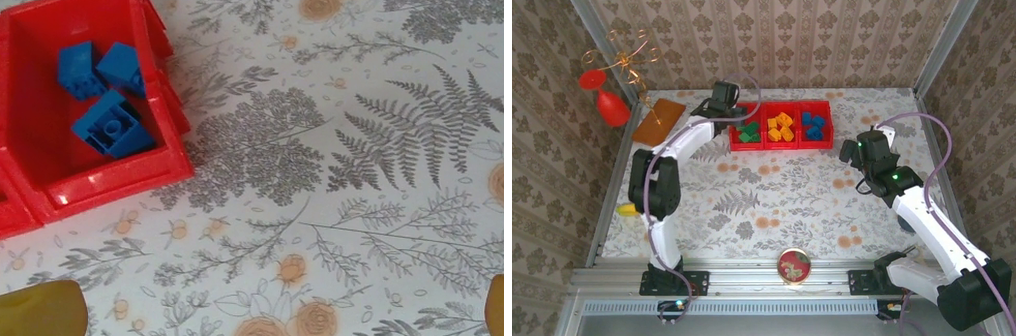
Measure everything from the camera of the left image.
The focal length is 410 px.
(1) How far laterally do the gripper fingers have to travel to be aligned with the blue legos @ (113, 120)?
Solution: Taken left-right from the claw, the blue legos @ (113, 120) is located 13cm left.
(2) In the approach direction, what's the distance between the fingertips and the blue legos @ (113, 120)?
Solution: The fingertips would draw level with the blue legos @ (113, 120) after a forward move of 23cm.
